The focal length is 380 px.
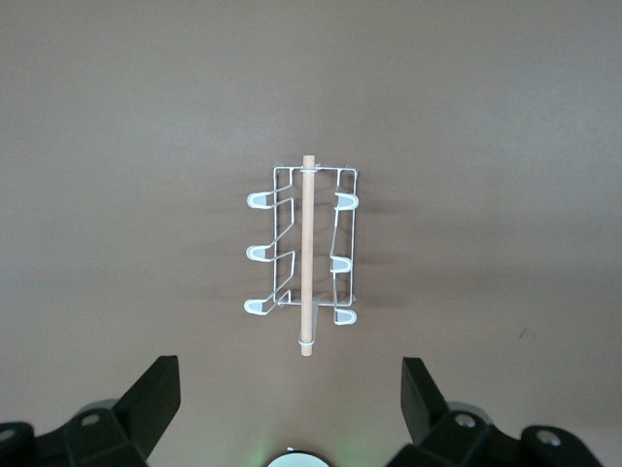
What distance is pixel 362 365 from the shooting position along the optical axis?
0.67m

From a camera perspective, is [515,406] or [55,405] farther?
[55,405]

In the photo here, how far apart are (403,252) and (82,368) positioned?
62.6 cm

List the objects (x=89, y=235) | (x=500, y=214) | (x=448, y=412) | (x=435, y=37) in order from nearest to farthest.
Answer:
(x=448, y=412)
(x=435, y=37)
(x=500, y=214)
(x=89, y=235)

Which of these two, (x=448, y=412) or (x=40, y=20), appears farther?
(x=40, y=20)

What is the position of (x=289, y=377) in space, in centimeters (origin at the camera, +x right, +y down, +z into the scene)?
(-4.5, 25.2, 67.7)

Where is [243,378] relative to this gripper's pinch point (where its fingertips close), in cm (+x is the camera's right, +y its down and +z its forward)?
(-11.8, 19.4, 51.8)

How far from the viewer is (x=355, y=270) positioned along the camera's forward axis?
0.64m

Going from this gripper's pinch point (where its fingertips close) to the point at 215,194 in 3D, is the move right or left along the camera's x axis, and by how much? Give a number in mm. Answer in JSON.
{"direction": "left", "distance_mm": 154}

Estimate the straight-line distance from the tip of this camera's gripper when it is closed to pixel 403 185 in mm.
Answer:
491

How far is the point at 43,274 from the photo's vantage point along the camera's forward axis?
66.8 centimetres

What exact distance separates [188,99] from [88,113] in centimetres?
16.9

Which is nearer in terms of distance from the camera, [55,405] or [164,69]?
[164,69]

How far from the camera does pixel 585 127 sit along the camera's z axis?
0.58 metres

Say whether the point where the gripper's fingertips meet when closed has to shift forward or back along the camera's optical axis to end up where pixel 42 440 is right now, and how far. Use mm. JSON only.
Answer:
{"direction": "back", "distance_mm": 61}

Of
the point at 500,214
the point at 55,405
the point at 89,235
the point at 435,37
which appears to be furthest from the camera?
the point at 55,405

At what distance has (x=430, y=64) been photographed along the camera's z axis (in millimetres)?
572

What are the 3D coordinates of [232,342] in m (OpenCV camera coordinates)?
(-0.145, 0.188, 0.671)

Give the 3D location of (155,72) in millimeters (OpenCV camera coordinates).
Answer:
(-252, -264, 597)

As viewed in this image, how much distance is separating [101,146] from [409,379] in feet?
2.14

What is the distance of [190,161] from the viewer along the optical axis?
0.62 m

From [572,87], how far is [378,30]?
12.11 inches

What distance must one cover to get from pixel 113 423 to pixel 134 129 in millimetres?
610

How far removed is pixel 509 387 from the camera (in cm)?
65.7

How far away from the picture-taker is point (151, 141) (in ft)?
2.02

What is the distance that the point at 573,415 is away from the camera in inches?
25.98

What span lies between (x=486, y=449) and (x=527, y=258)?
23.72 inches
